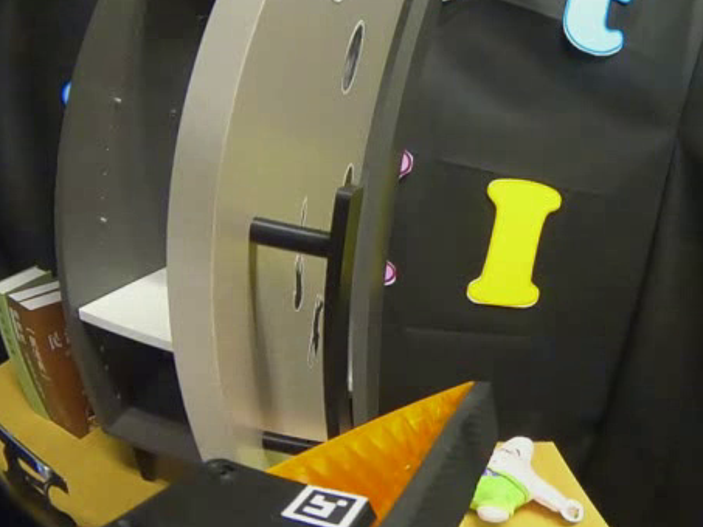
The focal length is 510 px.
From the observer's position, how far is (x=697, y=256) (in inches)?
37.26

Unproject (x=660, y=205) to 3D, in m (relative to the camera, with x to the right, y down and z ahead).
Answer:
(0.785, -0.156, 1.089)

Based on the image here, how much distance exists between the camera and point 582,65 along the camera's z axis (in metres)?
0.985

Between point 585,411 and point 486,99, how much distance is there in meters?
0.994

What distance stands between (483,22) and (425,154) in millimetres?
360

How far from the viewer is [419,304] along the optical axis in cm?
114.1

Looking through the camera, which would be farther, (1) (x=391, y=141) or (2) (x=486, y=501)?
(2) (x=486, y=501)

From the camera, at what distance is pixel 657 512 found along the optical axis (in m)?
1.016

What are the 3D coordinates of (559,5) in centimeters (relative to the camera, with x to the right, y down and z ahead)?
(43.9, -68.5, 94.2)

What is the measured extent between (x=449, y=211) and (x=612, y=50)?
0.597m

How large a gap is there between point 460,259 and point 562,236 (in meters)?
0.261

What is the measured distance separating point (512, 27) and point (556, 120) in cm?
27.0

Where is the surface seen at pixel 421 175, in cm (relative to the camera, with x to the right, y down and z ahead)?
(15.0, -21.2, 105.6)

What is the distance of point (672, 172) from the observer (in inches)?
41.42

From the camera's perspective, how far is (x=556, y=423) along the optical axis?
1.264 m

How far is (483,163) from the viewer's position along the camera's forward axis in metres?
1.051

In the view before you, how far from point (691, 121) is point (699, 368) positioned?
0.719m

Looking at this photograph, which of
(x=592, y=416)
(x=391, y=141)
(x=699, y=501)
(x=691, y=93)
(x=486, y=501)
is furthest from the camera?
(x=592, y=416)

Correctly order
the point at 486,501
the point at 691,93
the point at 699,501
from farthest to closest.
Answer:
the point at 691,93, the point at 699,501, the point at 486,501

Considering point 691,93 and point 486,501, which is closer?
point 486,501

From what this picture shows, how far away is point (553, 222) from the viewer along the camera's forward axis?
43.14 inches

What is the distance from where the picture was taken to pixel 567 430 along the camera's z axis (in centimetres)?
127.3

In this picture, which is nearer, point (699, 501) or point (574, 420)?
point (699, 501)
